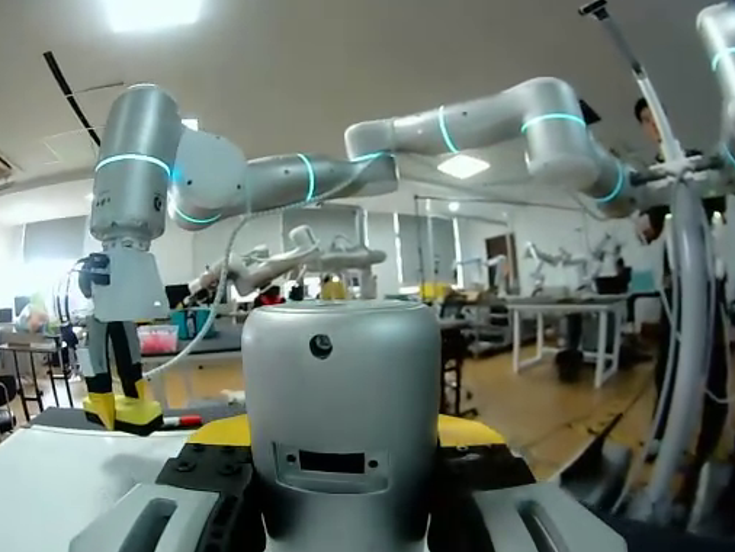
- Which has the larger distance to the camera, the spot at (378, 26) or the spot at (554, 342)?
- The spot at (554, 342).
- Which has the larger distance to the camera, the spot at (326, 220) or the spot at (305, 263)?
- The spot at (326, 220).
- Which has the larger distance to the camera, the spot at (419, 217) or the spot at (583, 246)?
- The spot at (419, 217).
